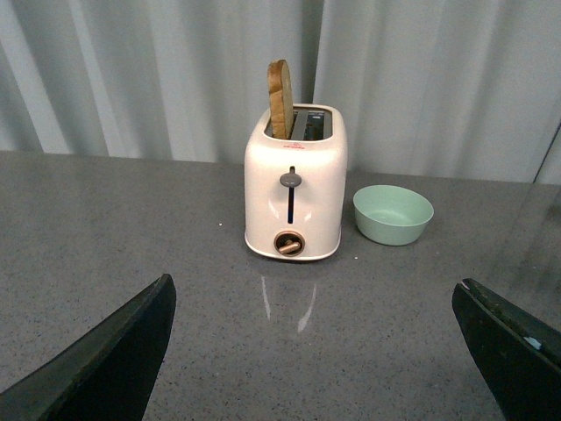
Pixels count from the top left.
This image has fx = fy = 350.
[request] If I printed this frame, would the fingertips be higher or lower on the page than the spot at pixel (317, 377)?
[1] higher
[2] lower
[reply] 1
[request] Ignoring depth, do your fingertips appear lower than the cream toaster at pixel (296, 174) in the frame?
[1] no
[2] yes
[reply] 2
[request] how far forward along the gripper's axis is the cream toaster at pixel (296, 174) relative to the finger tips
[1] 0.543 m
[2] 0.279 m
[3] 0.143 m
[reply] 2
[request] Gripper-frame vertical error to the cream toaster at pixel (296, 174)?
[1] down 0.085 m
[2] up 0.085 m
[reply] 1
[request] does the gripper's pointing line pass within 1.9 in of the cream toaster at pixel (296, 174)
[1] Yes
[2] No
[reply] 2
